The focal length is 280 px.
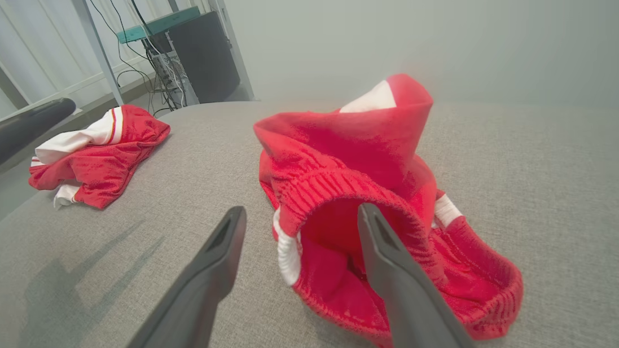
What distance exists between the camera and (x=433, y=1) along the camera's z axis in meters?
0.56

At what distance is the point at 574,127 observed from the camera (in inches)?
10.97

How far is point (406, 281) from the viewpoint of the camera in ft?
0.23

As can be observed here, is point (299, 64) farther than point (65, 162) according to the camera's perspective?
Yes

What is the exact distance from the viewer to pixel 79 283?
0.24 metres

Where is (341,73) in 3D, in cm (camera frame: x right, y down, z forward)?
(8.2, -26.1, 73.8)

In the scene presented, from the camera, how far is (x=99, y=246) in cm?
27.1

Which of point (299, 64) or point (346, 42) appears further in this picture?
point (299, 64)

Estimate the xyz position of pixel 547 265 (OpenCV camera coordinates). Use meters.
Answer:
(0.144, 0.056, 0.167)

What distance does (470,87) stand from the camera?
61.6cm

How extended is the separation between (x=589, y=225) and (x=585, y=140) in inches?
4.73

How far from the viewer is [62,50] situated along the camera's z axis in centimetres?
174.8

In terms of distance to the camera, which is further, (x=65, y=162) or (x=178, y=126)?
(x=178, y=126)

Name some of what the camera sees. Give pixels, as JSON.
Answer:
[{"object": "garment", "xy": [355, 149]}]

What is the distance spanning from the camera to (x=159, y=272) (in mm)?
227

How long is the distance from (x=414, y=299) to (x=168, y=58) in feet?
4.96

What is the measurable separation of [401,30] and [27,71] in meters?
2.21

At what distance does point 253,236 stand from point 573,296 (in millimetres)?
211
